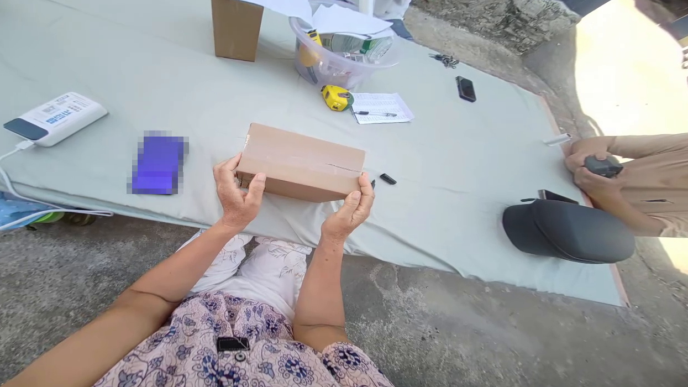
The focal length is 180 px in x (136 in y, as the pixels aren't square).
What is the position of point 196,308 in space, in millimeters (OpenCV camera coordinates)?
(-204, 226, 202)

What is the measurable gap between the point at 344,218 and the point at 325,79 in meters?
0.556

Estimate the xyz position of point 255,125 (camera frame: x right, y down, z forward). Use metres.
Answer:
(-0.130, -0.140, 0.246)

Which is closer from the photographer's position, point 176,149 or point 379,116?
point 176,149

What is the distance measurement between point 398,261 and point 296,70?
2.473ft

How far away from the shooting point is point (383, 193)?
560 mm

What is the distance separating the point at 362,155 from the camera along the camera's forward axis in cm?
34.3

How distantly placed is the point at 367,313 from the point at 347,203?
0.986m

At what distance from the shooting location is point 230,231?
23.6cm

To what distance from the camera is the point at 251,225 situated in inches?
13.52

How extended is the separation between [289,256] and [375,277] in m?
0.822

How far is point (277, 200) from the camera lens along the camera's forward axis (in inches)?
15.43

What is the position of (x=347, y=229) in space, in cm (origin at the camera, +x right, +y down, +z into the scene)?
(0.3, 7.7, 30.7)

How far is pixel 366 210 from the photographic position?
1.042ft

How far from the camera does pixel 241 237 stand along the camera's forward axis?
1.093 feet

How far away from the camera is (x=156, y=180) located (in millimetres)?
252

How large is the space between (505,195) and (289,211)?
0.812 meters

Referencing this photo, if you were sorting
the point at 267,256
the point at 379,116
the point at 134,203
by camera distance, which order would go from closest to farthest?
the point at 134,203
the point at 267,256
the point at 379,116

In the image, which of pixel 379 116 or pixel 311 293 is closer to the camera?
pixel 311 293

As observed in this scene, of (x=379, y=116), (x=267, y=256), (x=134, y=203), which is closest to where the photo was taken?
(x=134, y=203)

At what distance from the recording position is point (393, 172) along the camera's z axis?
0.596 metres

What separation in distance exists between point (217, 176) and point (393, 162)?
511 millimetres
